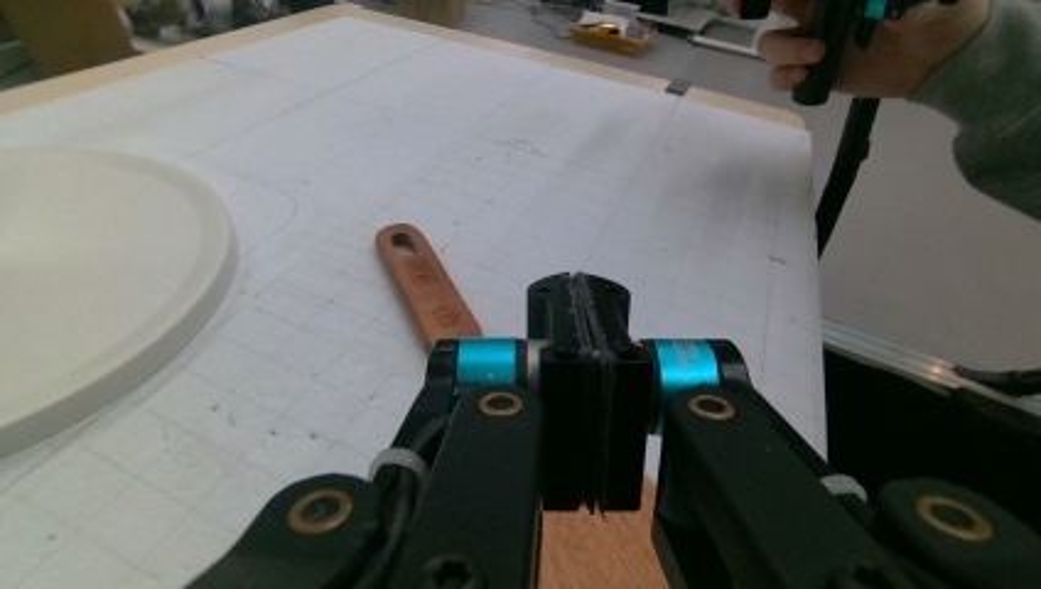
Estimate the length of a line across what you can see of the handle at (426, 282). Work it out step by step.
True span ≈ 2.7 cm
Endpoints: (400, 296), (449, 272)
Span in the image = √((449 − 400)² + (296 − 272)²) = 55 px
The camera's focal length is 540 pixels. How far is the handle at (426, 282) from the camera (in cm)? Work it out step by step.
Depth = focal length × true span ÷ span in the image = 540 × 2.7 ÷ 55 = 26.5 cm
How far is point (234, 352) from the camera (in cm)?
21.5
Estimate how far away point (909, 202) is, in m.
1.963
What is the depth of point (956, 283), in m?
1.585
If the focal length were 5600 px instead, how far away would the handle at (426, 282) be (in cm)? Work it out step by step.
Depth = focal length × true span ÷ span in the image = 5600 × 2.7 ÷ 55 = 274.9 cm
